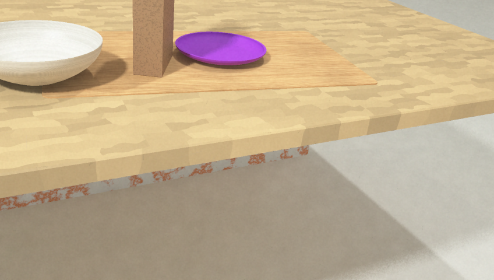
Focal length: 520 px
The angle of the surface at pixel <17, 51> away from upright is 55°.
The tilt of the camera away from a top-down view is 62°.
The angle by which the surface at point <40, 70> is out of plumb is 24°.
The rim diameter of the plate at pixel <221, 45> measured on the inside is 14 cm.
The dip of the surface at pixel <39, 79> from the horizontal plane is 43°.
